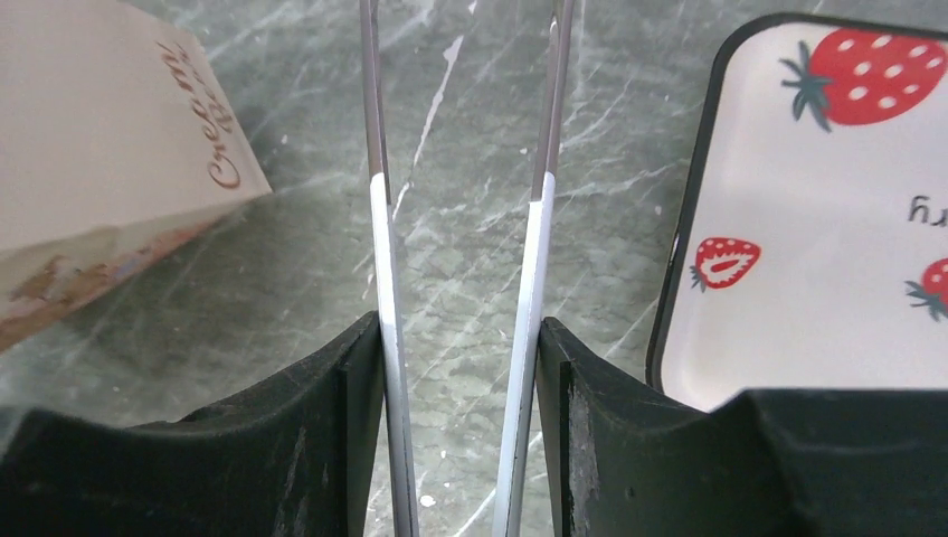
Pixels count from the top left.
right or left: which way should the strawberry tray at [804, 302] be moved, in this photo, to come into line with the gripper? left
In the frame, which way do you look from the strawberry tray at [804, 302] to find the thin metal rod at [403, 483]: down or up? down
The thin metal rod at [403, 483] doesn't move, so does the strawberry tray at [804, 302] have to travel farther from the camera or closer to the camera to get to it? closer
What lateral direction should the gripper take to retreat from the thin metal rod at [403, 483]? right
